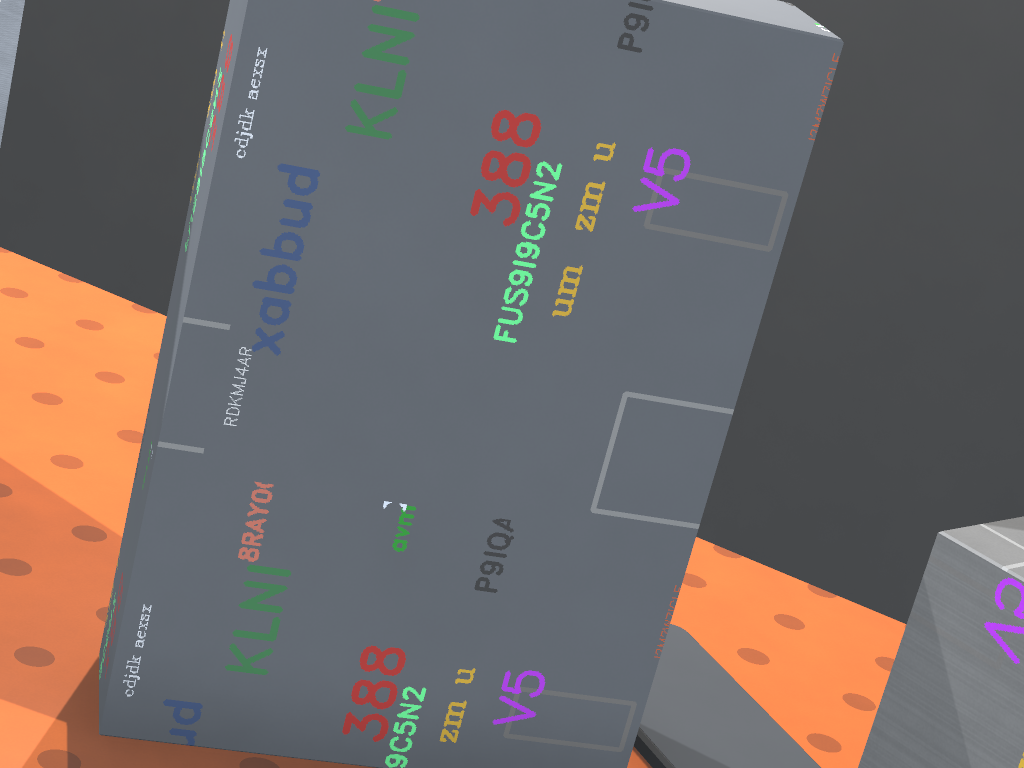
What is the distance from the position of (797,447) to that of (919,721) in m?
0.541

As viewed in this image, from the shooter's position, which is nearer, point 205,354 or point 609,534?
point 205,354

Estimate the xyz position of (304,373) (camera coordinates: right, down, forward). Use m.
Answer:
(-0.068, -0.003, 0.700)

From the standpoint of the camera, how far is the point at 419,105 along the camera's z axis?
67.3 cm

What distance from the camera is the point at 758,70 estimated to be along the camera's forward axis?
0.689 m

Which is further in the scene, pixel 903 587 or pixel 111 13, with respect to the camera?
pixel 111 13

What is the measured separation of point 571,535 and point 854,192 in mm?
472

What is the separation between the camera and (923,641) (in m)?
0.660

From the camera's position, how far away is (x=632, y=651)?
0.762 m

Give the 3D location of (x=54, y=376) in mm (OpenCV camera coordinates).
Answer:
(-220, -4, 1029)

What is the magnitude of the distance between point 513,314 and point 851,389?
50.9 centimetres

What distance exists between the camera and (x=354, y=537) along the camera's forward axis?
2.381ft

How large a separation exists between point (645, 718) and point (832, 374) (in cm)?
39.7

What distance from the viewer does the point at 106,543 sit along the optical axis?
87.6 cm

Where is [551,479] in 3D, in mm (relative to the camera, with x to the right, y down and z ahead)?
(13, 33, 731)

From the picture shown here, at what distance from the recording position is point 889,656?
96.1 centimetres

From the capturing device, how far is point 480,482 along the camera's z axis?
726mm

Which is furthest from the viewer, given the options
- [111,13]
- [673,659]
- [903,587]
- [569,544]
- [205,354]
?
[111,13]

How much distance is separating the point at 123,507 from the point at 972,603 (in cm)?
40.4

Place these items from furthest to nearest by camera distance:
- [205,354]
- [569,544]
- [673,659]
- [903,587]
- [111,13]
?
[111,13] > [903,587] > [673,659] > [569,544] > [205,354]

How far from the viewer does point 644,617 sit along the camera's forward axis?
2.485 feet

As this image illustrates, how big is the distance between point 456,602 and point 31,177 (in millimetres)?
741

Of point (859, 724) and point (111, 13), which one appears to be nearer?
point (859, 724)
